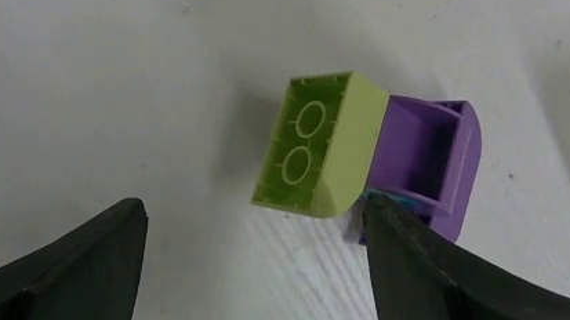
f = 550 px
If you extend the line from the lime-green lego at [320, 151] through the purple block at [425, 162] beyond the purple block at [425, 162], does it keep heading right or left horizontally?
A) right
B) left
A

From the camera's spot, on which side of the lime-green lego at [320, 151] should I tell someone to look for the purple block at [425, 162], right or left?
A) right
B) left
A

